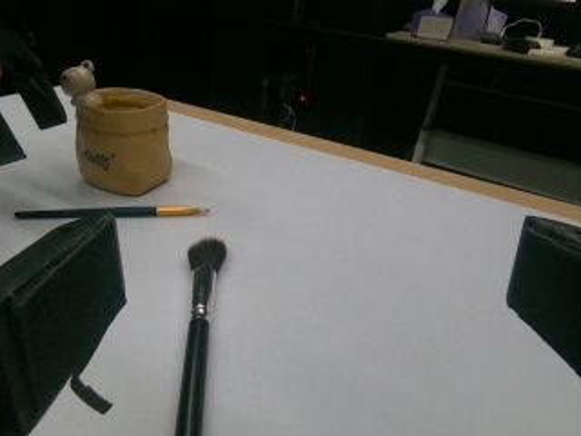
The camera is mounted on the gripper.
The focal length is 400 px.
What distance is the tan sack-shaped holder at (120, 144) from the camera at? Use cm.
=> Looks like 32.5 cm.
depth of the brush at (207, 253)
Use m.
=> 0.264 m from the camera.
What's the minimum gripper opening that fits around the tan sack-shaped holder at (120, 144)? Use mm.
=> Close to 76 mm.
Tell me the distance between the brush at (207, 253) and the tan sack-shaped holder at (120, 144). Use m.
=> Somewhere around 0.134 m.
